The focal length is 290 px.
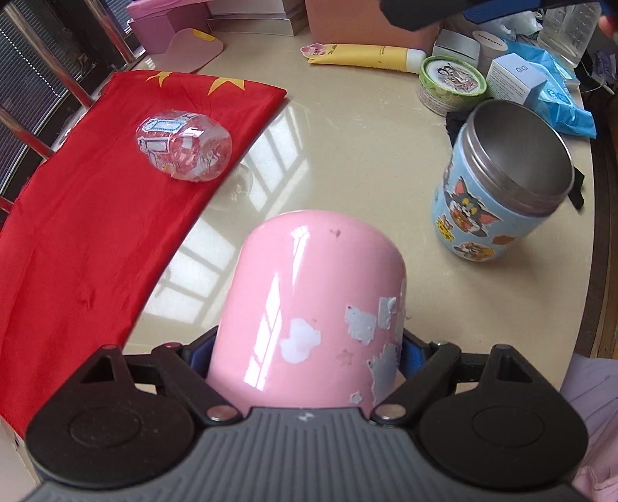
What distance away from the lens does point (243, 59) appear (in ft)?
1.153

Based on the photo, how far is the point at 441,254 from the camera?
8.87 inches

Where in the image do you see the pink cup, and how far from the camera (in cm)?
[313,309], 8.3 cm

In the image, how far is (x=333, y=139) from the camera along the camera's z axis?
277mm

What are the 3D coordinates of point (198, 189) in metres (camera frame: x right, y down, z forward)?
(-0.111, -0.069, 0.273)

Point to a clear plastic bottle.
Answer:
[184,145]

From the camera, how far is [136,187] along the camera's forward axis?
0.284 meters

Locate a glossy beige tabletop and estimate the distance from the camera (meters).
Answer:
(348, 162), 0.266 meters

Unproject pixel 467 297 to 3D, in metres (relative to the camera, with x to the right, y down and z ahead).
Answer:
(0.132, 0.034, 0.211)

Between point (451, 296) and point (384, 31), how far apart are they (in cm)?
32.2

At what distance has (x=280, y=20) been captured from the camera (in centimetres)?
34.1

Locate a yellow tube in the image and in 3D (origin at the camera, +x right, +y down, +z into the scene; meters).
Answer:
[363,56], at (0.070, -0.251, 0.293)

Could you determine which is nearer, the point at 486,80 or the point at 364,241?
the point at 364,241

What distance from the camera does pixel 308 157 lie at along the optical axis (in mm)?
274

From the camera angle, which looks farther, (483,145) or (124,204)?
(124,204)

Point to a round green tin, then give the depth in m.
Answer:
[452, 83], 0.238 m

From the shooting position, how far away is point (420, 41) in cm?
25.9

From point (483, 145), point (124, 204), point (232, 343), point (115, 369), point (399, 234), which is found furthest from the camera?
point (124, 204)

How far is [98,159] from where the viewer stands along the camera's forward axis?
303mm

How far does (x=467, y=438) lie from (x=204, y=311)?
0.233m

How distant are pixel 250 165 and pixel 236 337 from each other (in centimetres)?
22.9

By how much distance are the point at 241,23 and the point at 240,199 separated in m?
0.371
